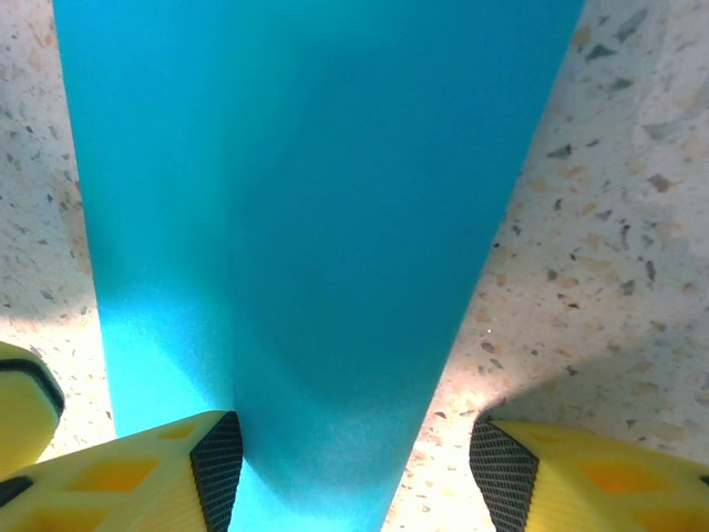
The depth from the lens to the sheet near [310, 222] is 0.078 m.
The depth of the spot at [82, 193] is 0.097 m.
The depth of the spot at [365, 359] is 0.087 m.
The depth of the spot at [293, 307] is 0.088 m.
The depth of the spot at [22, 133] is 0.095 m.
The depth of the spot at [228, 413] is 0.086 m.
